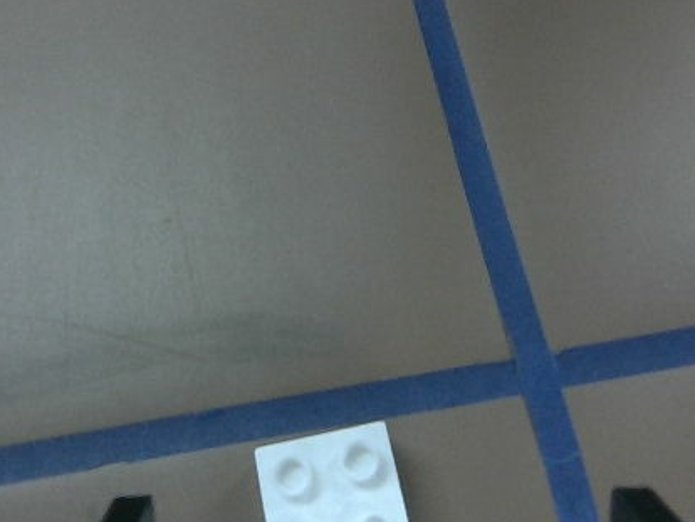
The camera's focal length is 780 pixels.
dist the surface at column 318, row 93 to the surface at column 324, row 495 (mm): 121
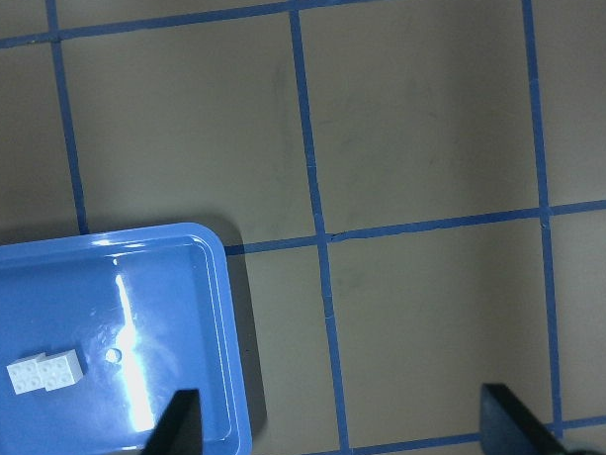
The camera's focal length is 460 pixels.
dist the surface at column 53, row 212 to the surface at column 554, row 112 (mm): 527
